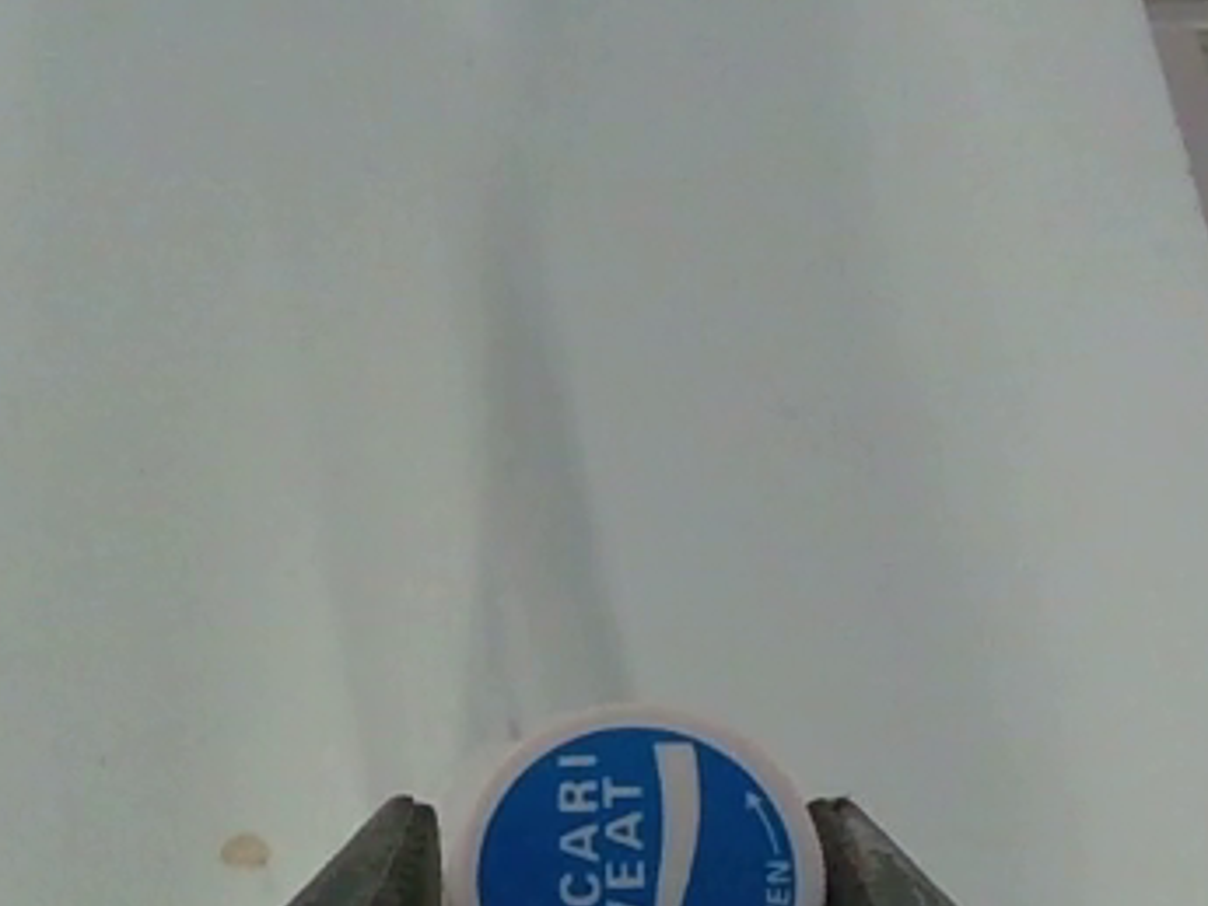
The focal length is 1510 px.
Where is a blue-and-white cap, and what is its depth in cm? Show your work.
Pixel: (632, 844)
Opposite edges: (449, 900), (821, 900)
Apparent size = 821 - 449 = 372 px
Physical size ~ 2.9 cm
Depth = focal length * physical size / apparent size = 1510 * 2.9 / 372 = 11.8 cm
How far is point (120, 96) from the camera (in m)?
0.396
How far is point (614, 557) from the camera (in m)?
0.359
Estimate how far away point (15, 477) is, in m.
0.354
